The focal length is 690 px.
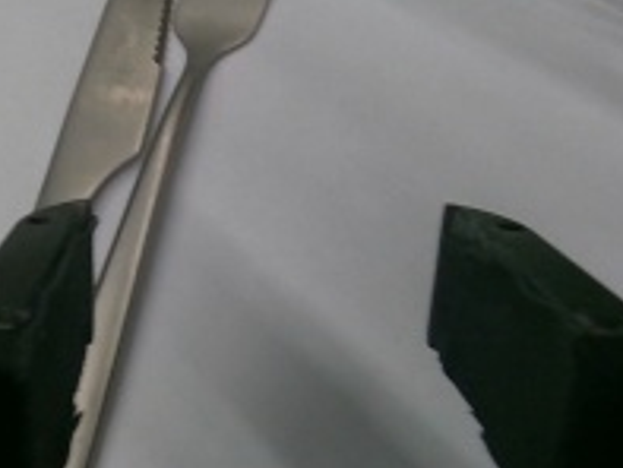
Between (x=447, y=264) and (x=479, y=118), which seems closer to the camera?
(x=447, y=264)

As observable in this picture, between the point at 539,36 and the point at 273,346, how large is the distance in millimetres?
95

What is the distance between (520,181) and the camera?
154mm

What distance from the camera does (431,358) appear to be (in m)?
0.141

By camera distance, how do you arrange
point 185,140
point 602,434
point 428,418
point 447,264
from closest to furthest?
point 602,434, point 447,264, point 428,418, point 185,140

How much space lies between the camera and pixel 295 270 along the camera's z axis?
0.485ft

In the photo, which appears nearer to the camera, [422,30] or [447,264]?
[447,264]

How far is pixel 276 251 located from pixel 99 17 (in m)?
0.082

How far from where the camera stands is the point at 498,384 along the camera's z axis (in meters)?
0.086

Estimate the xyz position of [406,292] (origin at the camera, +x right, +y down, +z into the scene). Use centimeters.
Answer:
(1.8, 1.2, 14.6)

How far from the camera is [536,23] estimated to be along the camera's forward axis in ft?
0.555

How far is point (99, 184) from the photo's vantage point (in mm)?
154

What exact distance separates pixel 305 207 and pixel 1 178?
74mm

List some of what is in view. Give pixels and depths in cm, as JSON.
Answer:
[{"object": "knife", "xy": [128, 71], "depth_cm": 16.5}]

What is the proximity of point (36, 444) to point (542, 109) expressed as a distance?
0.131 metres

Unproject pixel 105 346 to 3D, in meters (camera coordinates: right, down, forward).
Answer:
(-0.043, 0.024, 0.141)

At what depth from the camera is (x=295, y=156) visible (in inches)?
6.20

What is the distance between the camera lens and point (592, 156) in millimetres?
156
